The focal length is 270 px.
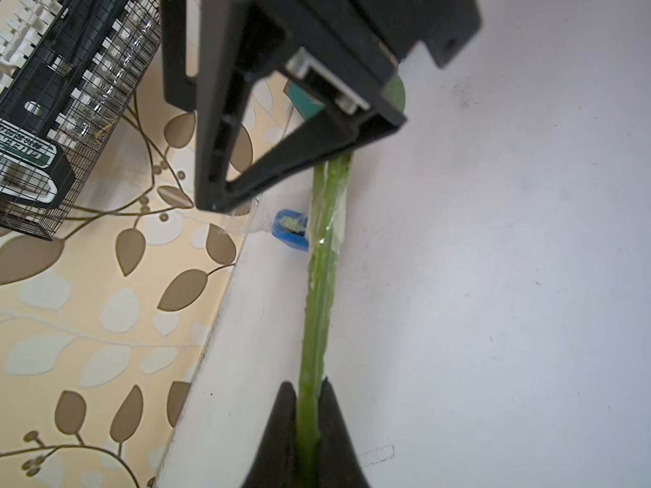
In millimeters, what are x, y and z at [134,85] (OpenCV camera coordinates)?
(-258, -200, 348)

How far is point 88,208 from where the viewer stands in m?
0.440

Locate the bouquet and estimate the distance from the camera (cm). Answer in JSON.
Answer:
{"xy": [323, 261], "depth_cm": 8.8}

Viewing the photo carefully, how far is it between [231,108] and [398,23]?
58 mm

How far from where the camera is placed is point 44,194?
326 millimetres

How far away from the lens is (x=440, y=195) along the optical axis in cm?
39.5

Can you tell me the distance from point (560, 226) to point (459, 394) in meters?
0.200

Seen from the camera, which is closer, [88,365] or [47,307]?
[47,307]

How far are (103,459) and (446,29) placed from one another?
804 mm

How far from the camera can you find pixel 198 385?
22.93 inches

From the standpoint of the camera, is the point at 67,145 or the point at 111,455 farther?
the point at 111,455

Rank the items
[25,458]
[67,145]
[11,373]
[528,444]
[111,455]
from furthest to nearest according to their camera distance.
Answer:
[111,455] > [25,458] > [11,373] > [67,145] > [528,444]

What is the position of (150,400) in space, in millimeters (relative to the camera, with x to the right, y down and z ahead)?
(-382, 319, 566)

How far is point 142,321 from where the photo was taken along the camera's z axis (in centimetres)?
52.9

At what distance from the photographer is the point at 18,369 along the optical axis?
40.8cm

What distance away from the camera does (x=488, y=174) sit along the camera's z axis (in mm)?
367

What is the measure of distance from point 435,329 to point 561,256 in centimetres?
14.5

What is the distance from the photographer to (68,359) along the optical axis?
45.2 centimetres
